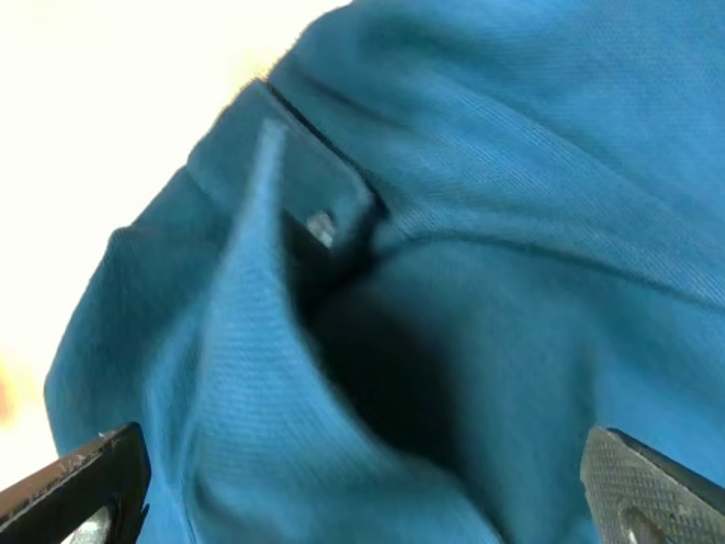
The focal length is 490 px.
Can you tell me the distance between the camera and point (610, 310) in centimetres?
11.9

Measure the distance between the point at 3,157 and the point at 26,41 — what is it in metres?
0.07

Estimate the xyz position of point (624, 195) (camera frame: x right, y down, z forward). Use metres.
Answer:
(0.064, -0.019, 0.117)

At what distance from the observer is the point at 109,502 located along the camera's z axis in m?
0.08

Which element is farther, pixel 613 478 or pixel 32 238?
pixel 32 238

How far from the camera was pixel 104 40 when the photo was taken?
0.28 m

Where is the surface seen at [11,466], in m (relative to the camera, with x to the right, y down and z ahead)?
(-0.206, 0.114, 0.292)

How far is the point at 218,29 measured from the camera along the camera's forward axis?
0.797 feet

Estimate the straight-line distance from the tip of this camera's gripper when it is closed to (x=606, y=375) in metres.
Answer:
0.06

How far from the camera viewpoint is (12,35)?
0.32m

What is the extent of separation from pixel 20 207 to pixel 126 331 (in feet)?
0.72

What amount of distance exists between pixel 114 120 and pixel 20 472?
8.25 inches

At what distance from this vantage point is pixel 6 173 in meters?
0.31

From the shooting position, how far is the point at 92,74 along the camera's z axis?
0.28m

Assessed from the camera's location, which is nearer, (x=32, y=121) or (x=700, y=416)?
(x=700, y=416)

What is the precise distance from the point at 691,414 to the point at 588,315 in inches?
1.27

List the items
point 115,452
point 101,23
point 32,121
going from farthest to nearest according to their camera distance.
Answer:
point 32,121 > point 101,23 > point 115,452

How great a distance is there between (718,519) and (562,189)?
0.08 m

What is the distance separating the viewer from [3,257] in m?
0.31

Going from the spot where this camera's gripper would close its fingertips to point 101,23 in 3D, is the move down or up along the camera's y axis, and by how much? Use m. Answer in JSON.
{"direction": "up", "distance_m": 0.176}

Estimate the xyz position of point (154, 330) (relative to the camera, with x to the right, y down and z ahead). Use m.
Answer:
(-0.061, 0.017, 0.146)

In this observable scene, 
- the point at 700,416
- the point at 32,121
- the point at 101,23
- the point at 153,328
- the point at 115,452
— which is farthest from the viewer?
the point at 32,121

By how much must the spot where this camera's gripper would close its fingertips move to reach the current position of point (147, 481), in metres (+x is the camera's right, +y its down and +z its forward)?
(-0.044, 0.006, 0.001)

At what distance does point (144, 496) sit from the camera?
9.4 centimetres

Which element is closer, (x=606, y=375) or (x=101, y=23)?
(x=606, y=375)

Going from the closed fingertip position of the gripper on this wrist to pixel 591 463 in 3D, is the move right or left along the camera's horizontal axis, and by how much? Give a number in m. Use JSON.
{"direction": "right", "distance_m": 0.042}

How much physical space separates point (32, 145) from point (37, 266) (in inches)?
2.93
